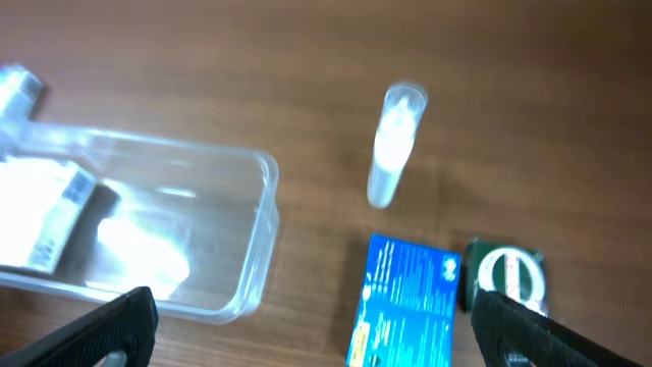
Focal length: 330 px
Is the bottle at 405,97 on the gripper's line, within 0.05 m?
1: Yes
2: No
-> 2
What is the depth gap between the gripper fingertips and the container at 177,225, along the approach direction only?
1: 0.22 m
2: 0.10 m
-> 1
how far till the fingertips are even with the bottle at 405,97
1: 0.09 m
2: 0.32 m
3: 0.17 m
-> 3
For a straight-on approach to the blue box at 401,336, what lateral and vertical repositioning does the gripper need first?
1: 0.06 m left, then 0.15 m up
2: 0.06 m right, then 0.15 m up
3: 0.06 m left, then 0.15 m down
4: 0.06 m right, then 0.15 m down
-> 4
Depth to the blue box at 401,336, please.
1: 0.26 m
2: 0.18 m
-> 1
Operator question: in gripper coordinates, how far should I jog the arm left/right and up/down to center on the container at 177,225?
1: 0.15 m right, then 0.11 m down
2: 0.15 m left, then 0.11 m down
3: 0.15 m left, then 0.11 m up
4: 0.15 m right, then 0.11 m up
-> 2
